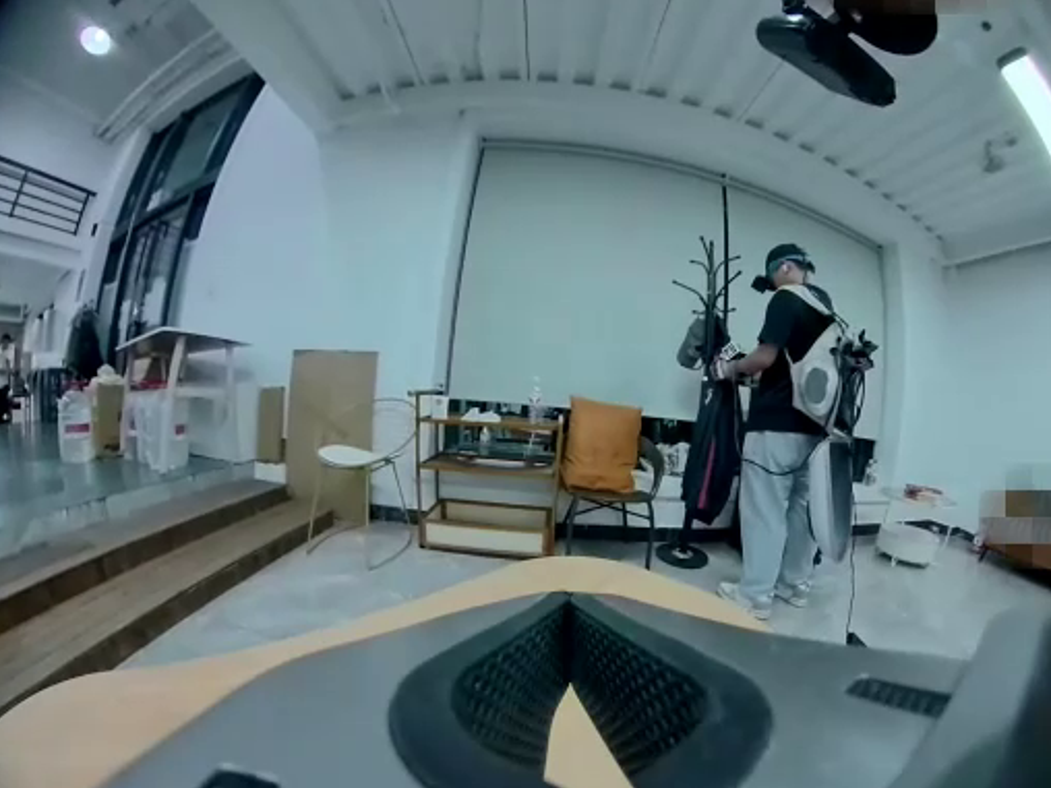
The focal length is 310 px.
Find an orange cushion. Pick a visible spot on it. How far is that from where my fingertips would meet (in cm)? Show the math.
Where the fingertips would meet: pixel (587, 585), depth ≈ 11.0 cm
Orange cushion: pixel (601, 456), depth ≈ 151.3 cm
Ahead = object depth - fingertip depth = 151.3 - 11.0 = 140.3 cm
Right of the fingertips ≈ 16.4 cm
Down from the fingertips ≈ 1.9 cm
Total distance = √(ahead² + right² + down²) = √(140.3² + 16.4² + 1.9²) = 141.3 cm
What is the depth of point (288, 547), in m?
1.129
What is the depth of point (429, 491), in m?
1.621
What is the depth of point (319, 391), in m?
1.544
